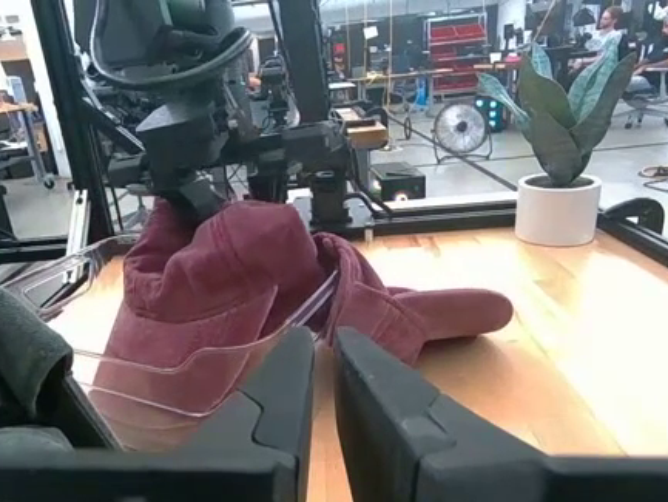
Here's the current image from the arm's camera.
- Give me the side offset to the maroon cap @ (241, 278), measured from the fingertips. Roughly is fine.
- Roughly 3 centimeters left.
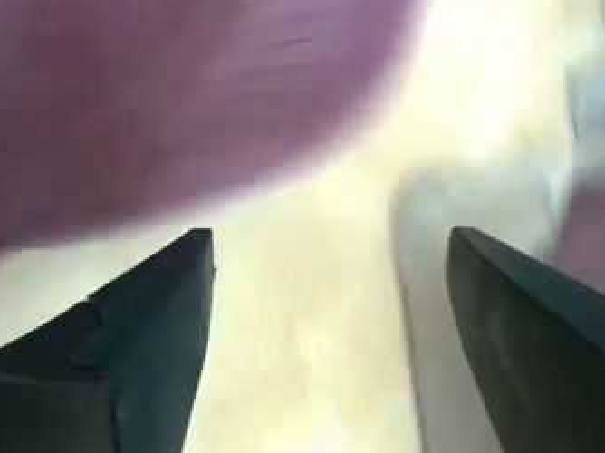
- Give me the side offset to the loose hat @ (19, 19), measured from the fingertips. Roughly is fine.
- Roughly 7 centimeters left.
